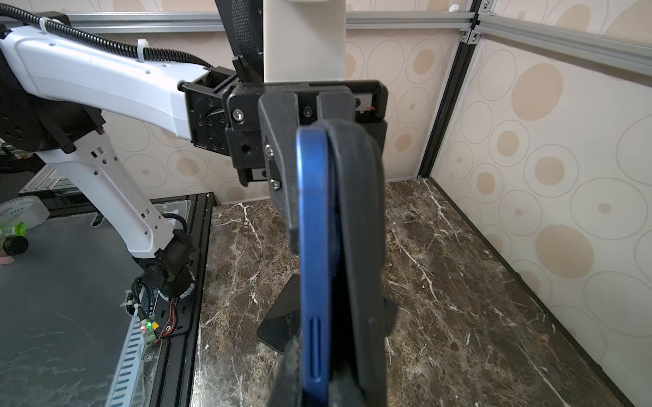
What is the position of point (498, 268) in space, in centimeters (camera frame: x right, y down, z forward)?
(41.2, 14.8, 61.6)

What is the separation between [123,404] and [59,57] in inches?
18.30

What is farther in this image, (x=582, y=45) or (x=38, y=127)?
(x=582, y=45)

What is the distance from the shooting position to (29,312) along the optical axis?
18.77 inches

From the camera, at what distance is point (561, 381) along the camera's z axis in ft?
1.474

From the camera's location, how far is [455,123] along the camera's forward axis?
784mm

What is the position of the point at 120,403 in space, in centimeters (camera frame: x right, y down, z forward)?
(-33.2, 30.3, 38.5)

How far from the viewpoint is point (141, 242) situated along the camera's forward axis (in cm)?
38.8

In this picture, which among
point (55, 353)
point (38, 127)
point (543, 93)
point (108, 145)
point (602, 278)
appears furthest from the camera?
point (543, 93)

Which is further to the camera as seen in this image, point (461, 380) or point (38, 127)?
point (461, 380)

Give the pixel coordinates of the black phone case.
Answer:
(357, 219)

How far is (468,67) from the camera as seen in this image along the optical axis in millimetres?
714

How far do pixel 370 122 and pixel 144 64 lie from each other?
217 millimetres

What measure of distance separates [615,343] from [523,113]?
1.482ft

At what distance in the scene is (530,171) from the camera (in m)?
0.588

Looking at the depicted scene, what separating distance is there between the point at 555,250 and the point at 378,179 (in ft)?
2.253

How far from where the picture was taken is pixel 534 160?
57.7cm

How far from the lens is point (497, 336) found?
50.0 centimetres
